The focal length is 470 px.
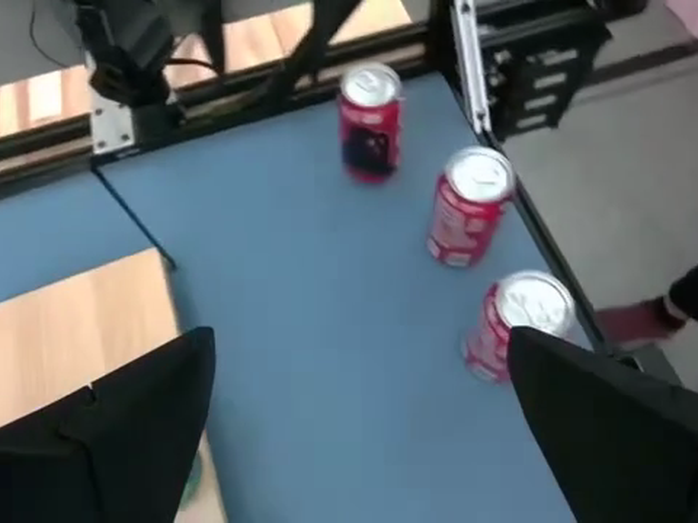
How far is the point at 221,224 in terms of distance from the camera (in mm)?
524

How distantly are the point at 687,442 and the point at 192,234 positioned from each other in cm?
50.8

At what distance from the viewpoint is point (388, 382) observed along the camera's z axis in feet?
1.453

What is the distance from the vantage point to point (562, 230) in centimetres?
144.6

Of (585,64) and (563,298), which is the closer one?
(563,298)

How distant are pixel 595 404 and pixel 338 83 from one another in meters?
0.573

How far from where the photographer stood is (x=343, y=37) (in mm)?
637

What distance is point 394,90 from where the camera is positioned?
43.9 cm

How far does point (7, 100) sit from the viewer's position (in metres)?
0.613

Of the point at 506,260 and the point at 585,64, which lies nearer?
the point at 506,260

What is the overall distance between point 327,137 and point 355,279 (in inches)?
7.58

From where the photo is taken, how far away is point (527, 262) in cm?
49.2

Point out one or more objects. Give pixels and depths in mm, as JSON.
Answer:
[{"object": "shelf board", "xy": [69, 342], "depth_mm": 421}]

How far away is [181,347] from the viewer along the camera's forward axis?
3.54 inches

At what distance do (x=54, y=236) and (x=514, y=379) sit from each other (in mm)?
563

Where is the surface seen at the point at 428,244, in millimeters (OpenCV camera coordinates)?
(80, -17, 490)

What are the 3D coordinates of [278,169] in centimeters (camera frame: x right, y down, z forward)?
(-8.4, -10.9, 55.6)

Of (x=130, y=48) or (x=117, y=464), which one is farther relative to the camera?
(x=130, y=48)
